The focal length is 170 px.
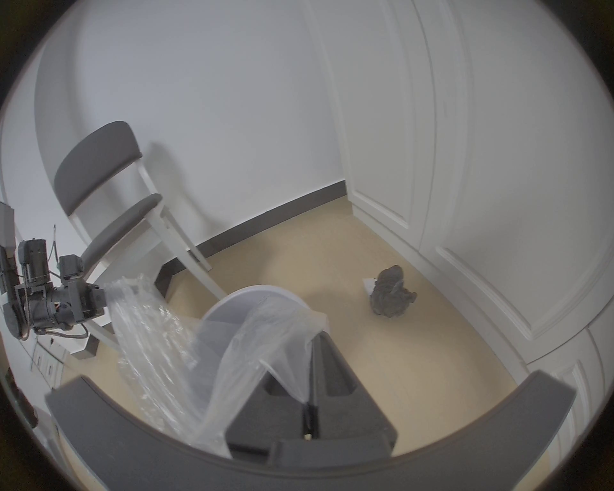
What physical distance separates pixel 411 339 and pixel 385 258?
0.279 metres

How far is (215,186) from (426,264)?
2.866 feet

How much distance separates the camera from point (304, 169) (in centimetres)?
77.3

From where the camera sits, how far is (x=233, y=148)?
611mm

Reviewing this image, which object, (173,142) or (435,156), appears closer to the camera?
(435,156)

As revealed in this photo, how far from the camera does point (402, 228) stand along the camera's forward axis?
0.439 meters

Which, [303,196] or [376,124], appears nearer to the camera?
[376,124]

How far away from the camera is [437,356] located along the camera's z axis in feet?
0.909

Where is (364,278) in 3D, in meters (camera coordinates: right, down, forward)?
(0.182, 0.103, 0.504)

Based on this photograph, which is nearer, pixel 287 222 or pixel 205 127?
pixel 205 127

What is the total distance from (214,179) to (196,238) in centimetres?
33.4

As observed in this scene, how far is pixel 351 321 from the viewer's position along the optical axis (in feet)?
1.365

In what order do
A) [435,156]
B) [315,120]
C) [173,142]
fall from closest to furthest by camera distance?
[435,156]
[173,142]
[315,120]

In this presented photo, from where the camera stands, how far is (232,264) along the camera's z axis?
0.740m

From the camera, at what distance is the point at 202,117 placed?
49.0 centimetres

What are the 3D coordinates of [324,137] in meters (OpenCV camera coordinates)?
(0.084, -0.526, 0.709)

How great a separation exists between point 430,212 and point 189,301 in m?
0.932

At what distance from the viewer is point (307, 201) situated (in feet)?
2.873

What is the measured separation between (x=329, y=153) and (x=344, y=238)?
45.3cm

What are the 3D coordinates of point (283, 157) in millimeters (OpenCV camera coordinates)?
(-110, -415, 707)

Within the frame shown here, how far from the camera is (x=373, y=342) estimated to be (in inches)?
14.04

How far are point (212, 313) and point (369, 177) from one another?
55.6cm

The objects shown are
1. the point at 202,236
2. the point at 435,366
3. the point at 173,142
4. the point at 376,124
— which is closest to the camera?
the point at 435,366
